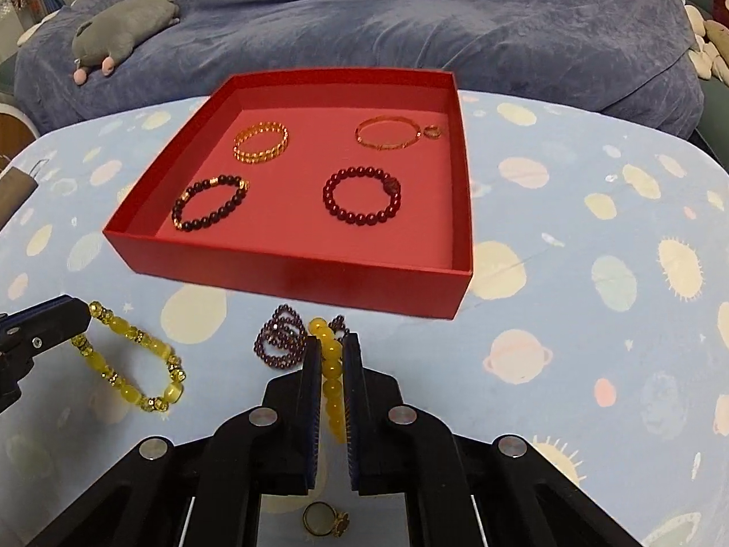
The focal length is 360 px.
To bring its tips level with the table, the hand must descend 6.7 centimetres.
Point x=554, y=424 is 0.0 centimetres above the table.
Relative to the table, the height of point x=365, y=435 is 10.8 centimetres.
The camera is 19.3 centimetres above the table.
